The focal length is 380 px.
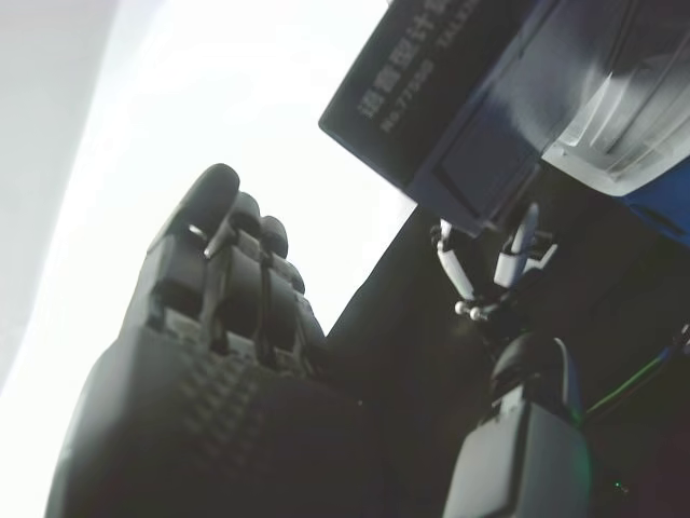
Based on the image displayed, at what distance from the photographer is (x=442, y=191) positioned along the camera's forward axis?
0.126m

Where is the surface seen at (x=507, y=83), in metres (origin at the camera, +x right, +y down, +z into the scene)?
(0.044, -0.060, 0.103)

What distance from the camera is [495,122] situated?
11.9 centimetres

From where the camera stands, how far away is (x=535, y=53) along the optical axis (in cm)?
10.4

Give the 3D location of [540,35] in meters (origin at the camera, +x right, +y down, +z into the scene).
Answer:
(0.051, -0.070, 0.097)

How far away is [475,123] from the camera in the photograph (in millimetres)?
107

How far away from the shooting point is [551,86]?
0.139m

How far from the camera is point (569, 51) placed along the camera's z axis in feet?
0.414

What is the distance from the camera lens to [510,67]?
0.318 ft

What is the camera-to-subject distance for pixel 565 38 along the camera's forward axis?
0.114 meters

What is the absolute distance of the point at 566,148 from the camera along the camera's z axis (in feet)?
1.190
